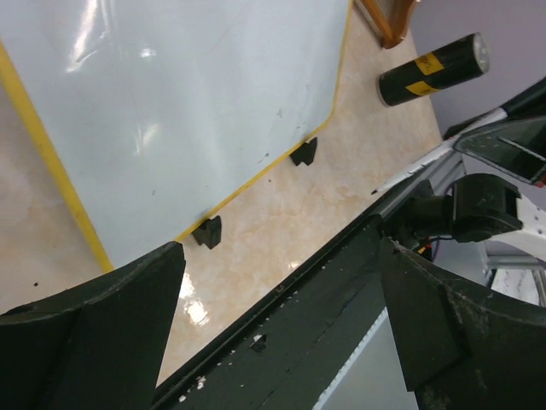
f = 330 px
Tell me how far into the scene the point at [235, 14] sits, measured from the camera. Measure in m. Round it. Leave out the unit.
0.20
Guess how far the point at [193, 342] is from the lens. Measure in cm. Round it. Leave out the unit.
28
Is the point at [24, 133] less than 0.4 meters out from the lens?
Yes
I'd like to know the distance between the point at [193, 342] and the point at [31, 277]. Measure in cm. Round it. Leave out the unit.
13
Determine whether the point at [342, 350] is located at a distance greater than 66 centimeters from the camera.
No
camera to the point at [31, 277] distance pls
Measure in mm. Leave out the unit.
209
